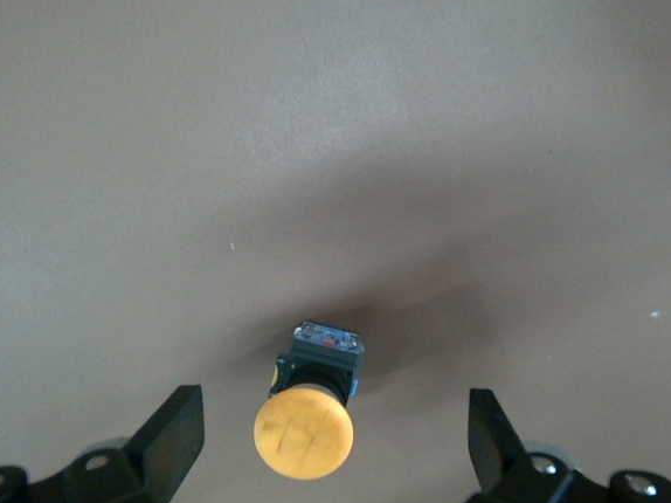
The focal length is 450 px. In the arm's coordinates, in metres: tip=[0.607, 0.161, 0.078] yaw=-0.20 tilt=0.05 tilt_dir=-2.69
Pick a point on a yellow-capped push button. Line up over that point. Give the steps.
Yellow-capped push button: pixel (308, 427)
Spot straight below the gripper: (352, 334)
Gap right in the image: about -0.013 m
Gap up in the image: about -0.014 m
Image right, in the arm's axes = (cos(yaw), sin(yaw)) = (cos(-0.20), sin(-0.20)) = (0.980, -0.199)
Image up, in the arm's axes = (-sin(yaw), cos(yaw)) = (0.199, 0.980)
Move = gap right * image right + gap up * image up = -0.013 * (0.980, -0.199) + (-0.014) * (0.199, 0.980) = (-0.016, -0.011) m
Target = tip + move = (0.607, 0.161) + (-0.016, -0.011) = (0.591, 0.150) m
Distance to move = sqrt((-0.016)^2 + (-0.011)^2) = 0.019 m
Already lined up (within 0.02 m)? 0.019 < 0.02, so yes
